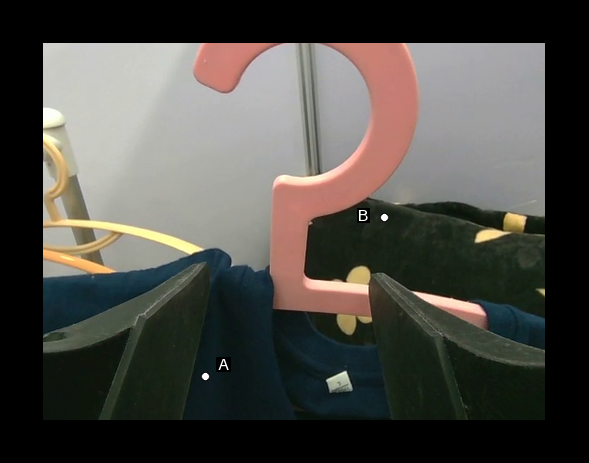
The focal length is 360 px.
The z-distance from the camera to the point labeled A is 6.5 inches.
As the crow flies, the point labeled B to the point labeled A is 21.0 inches.
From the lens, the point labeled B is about 25.6 inches away.
